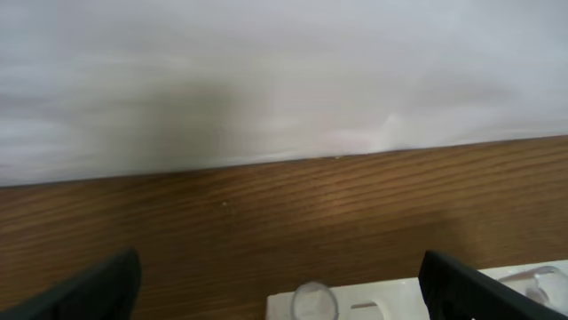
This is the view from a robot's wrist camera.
| Vertical TCP aim correction toward the tube located at (x=315, y=303) (wrist cam) | Down |
| approach-axis distance from the fingertips to the tube located at (x=315, y=303) | 0.07 m |
| the tube located at (x=315, y=303) lateral side vs the fingertips | Right |
